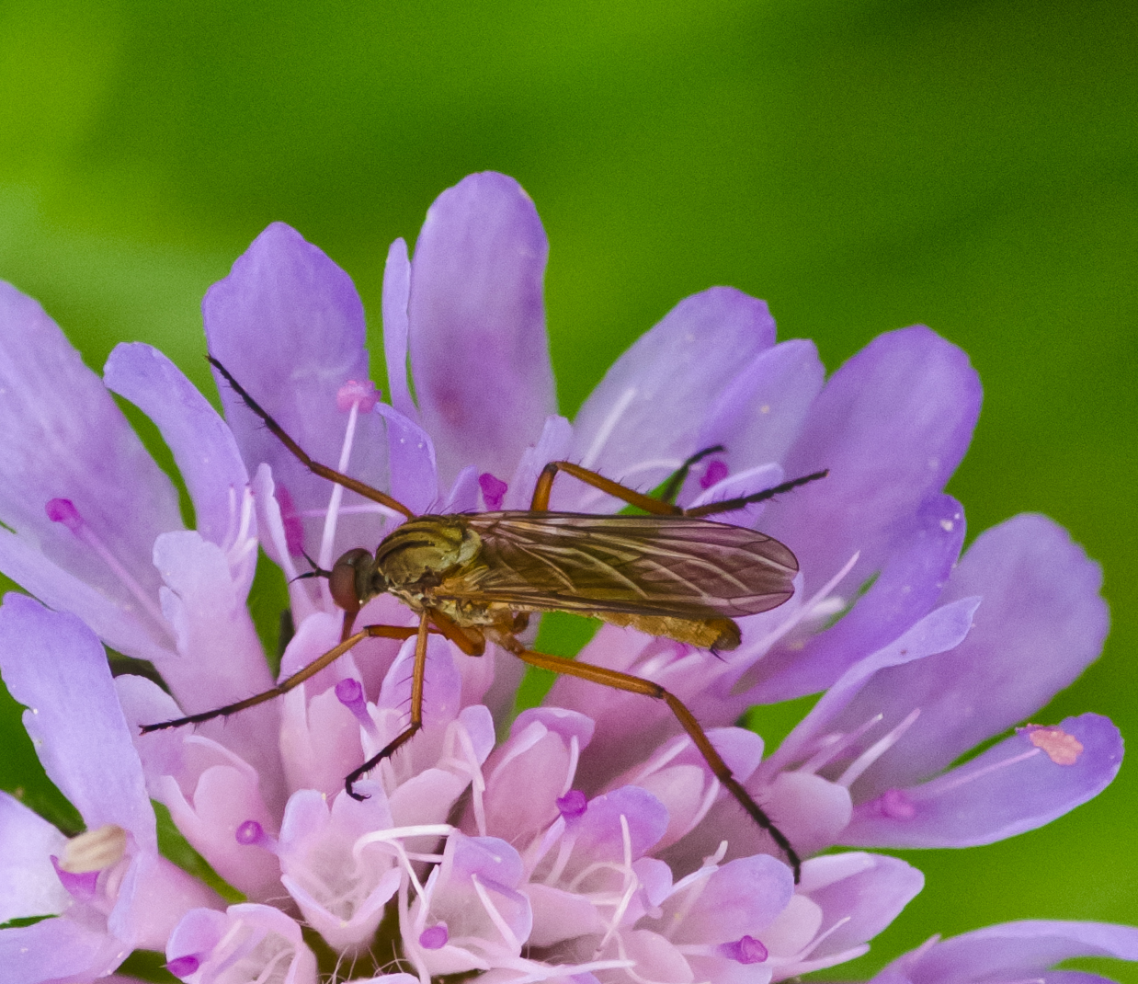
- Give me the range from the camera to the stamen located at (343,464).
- 3.8 centimetres
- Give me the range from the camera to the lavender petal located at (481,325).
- 3.9 centimetres
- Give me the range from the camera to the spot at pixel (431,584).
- 3.8 centimetres
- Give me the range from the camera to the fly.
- 3.9 centimetres
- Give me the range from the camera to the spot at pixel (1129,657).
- 4.5 centimetres
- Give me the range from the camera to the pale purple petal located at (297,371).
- 3.8 centimetres
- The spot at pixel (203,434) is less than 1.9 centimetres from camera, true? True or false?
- false
